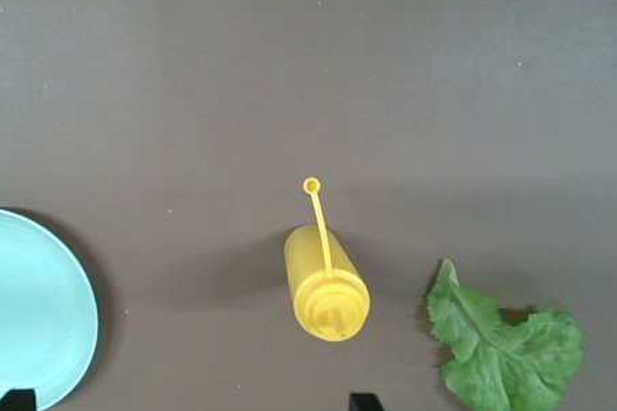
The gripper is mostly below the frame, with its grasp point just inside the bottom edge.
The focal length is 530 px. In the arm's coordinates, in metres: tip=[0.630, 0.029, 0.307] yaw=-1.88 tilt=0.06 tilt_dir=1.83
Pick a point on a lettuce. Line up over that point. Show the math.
Lettuce: pixel (503, 354)
Where the gripper would land: (234, 228)
Error right in the picture ≈ 0.239 m
Error up in the picture ≈ -0.115 m
Picture right, in the arm's axes = (cos(yaw), sin(yaw)) = (cos(-1.88), sin(-1.88)) = (-0.304, -0.953)
Picture up, in the arm's axes = (-sin(yaw), cos(yaw)) = (0.953, -0.304)
Move = error right × picture right + error up × picture up = 0.239 × (-0.304, -0.953) + (-0.115) × (0.953, -0.304) = (-0.182, -0.193) m
New position = tip + move = (0.630, 0.029) + (-0.182, -0.193) = (0.448, -0.164) m
Distance to move = √((-0.182)² + (-0.193)²) = 0.265 m
Lined up before moving (within 0.02 m)? 0.265 ≥ 0.02, so no
